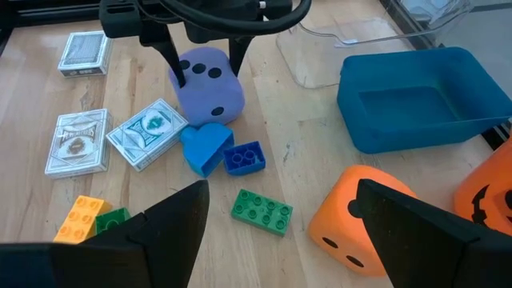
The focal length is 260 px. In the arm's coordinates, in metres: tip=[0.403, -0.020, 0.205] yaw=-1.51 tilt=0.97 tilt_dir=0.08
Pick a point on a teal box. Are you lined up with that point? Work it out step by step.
Teal box: pixel (416, 96)
Spot straight below the gripper: (271, 272)
Gap right in the picture ≈ 0.233 m
Gap up in the picture ≈ 0.246 m
Picture right, in the arm's axes = (cos(yaw), sin(yaw)) = (cos(-1.51), sin(-1.51)) = (0.061, -0.998)
Picture up, in the arm's axes = (-sin(yaw), cos(yaw)) = (0.998, 0.061)
Move = gap right × picture right + gap up × picture up = 0.233 × (0.061, -0.998) + 0.246 × (0.998, 0.061) = (0.260, -0.218) m
Target = tip + move = (0.403, -0.020) + (0.260, -0.218) = (0.663, -0.238) m
Length of the move = √(0.260² + (-0.218)²) = 0.339 m
Lined up (within 0.02 m)? 0.339 ≥ 0.02, so no
